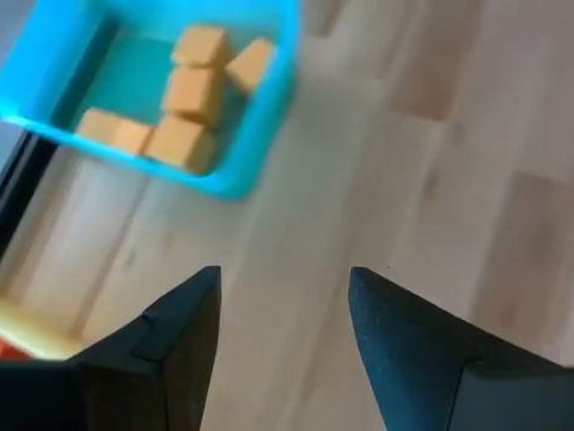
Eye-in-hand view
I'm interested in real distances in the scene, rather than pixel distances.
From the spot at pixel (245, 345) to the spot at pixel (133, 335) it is 0.182 m.
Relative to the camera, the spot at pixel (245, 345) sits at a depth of 0.236 m.
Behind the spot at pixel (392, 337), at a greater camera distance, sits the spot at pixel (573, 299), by 0.131 m.
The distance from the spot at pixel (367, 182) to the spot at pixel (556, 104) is 0.119 m.
